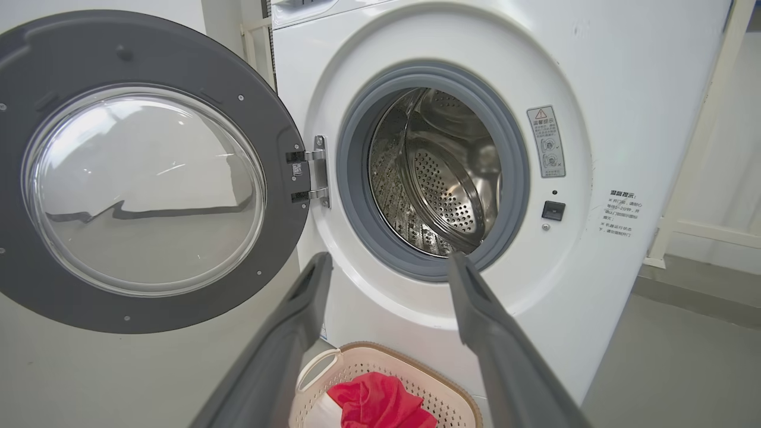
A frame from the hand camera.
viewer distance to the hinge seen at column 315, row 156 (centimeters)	55
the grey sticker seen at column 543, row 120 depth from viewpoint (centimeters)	33
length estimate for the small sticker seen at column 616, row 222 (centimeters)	5
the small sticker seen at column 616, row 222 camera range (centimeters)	30
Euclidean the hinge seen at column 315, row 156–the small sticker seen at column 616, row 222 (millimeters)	470
